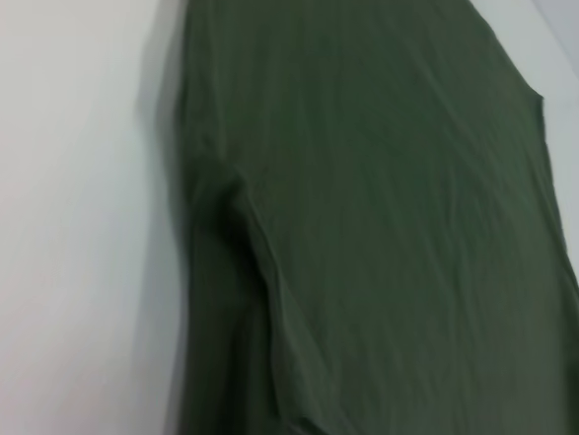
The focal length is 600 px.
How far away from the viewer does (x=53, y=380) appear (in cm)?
17.2

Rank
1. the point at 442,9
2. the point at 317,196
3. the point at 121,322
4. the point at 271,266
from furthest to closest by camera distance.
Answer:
the point at 442,9 → the point at 317,196 → the point at 271,266 → the point at 121,322

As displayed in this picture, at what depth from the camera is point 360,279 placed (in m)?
0.307

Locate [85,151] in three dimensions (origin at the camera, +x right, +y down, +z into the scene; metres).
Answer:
(-0.069, -0.023, 0.204)

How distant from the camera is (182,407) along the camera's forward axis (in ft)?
0.670

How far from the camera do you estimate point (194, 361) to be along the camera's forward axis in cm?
21.3

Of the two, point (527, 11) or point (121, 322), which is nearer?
point (121, 322)

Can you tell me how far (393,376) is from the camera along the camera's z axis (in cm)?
30.3

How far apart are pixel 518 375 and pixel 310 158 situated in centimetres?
23.9

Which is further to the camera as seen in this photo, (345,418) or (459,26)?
(459,26)

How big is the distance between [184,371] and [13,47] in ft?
0.400

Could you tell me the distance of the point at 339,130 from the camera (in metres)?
0.339

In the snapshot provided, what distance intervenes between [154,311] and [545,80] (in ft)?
2.512

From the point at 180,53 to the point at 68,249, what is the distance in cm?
10.9

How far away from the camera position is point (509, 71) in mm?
676

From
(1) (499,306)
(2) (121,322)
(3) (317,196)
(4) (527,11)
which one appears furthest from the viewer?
(4) (527,11)

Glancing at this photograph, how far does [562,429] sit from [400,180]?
24.3cm

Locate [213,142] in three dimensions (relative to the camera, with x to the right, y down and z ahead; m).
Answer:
(-0.031, -0.031, 0.246)

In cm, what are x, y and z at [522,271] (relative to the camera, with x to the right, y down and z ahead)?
(19.1, 4.5, 50.2)

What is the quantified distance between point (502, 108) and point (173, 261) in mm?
481

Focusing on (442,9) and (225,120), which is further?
(442,9)

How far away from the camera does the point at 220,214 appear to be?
0.758 ft

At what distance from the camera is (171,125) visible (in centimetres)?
23.9
